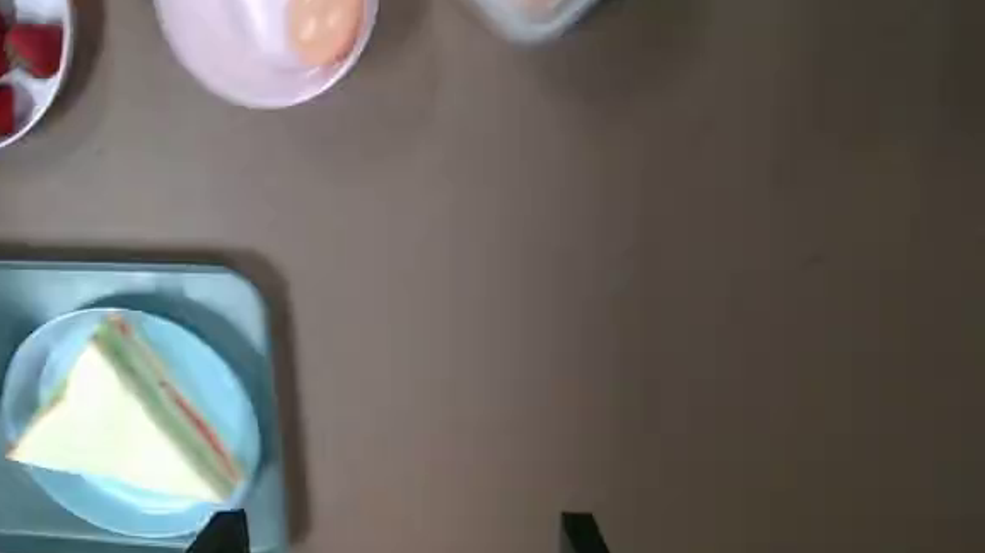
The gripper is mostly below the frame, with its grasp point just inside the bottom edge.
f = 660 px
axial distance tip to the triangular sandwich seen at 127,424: 269 mm
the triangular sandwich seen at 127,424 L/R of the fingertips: Left
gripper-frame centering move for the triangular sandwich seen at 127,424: Left by 200 mm, then down by 58 mm
